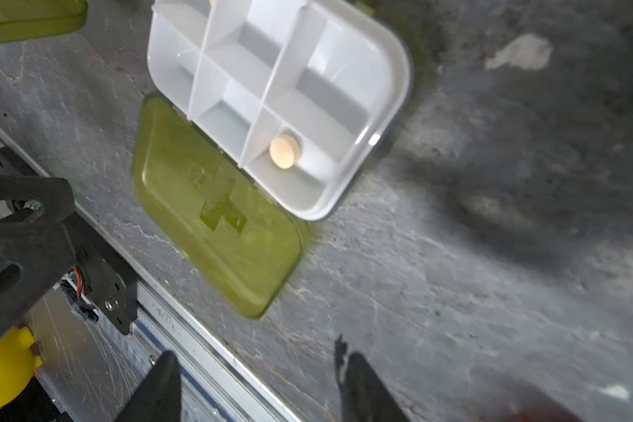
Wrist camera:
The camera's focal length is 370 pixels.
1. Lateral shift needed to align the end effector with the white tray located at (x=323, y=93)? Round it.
right 2 centimeters
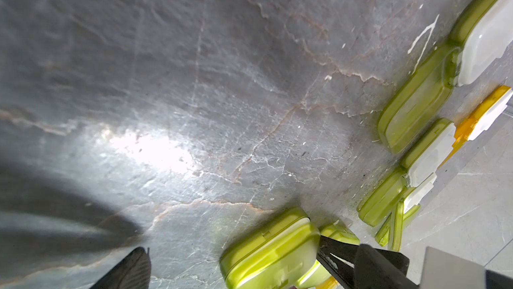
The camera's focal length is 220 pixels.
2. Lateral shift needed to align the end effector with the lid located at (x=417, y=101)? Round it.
right 12 centimeters
